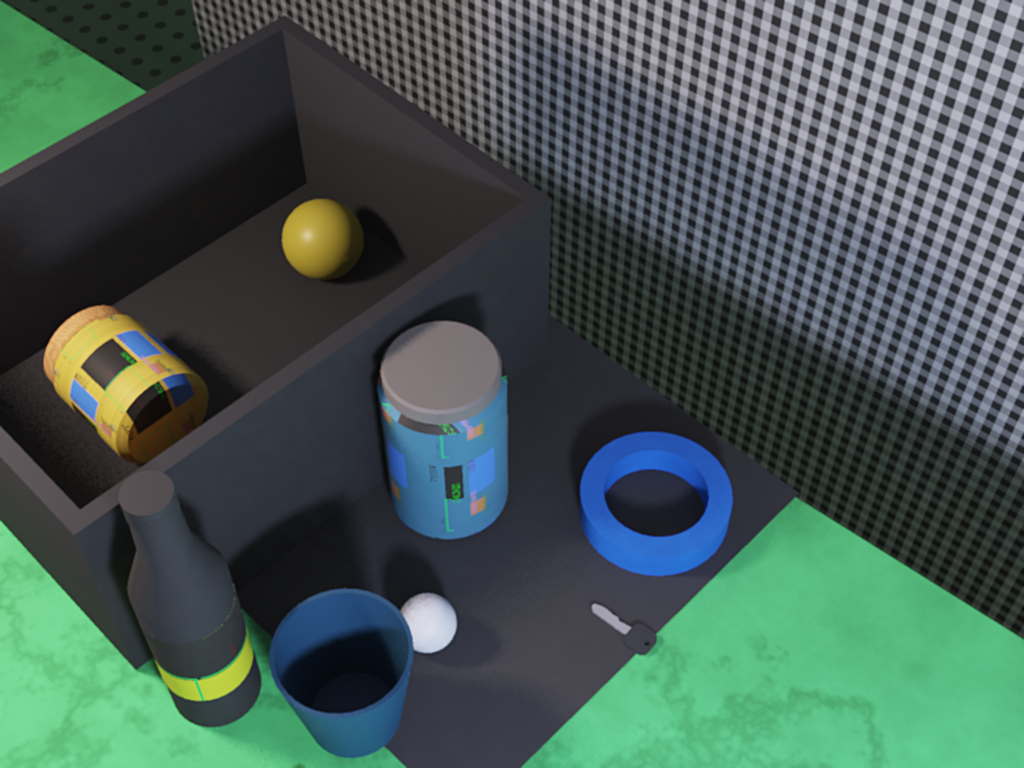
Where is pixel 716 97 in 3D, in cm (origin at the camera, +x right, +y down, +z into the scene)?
(18.9, -26.5, 129.4)

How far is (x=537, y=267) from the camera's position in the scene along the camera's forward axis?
103.4 cm

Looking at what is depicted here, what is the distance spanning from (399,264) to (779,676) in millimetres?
471

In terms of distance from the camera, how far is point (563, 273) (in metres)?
1.636

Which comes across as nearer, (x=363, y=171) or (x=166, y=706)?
(x=166, y=706)

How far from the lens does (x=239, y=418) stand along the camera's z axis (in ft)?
2.855

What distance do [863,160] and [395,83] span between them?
0.616m

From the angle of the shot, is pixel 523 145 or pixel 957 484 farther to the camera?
pixel 523 145

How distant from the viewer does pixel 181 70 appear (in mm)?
2327

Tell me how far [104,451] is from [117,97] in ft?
1.386

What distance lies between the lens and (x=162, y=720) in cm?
92.7

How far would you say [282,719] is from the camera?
928 millimetres

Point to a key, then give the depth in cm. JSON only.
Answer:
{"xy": [631, 634], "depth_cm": 96.2}

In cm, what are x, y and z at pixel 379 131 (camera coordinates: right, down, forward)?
(-10.4, -19.8, 109.4)

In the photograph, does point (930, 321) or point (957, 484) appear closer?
point (930, 321)

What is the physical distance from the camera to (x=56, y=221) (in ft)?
3.473

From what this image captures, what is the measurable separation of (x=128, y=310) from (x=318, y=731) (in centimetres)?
44.1

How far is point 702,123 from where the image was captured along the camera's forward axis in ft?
4.355
